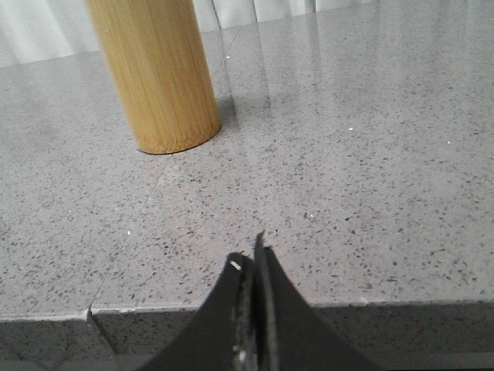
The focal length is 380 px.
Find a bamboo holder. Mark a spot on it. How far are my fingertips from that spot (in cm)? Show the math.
Where the fingertips would meet: pixel (254, 281), depth ~ 11.7 cm
Bamboo holder: pixel (150, 38), depth ~ 27.4 cm
Ahead = object depth - fingertip depth = 27.4 - 11.7 = 15.7 cm
Right of the fingertips ~ -7.1 cm
Down from the fingertips ~ -13.1 cm
Distance = sqrt(ahead**2 + right**2 + down**2) = sqrt(15.7**2 + (-7.1)**2 + (-13.1)**2) = 21.6 cm
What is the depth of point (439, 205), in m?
0.210
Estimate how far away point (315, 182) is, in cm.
25.0
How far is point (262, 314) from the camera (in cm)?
8.6
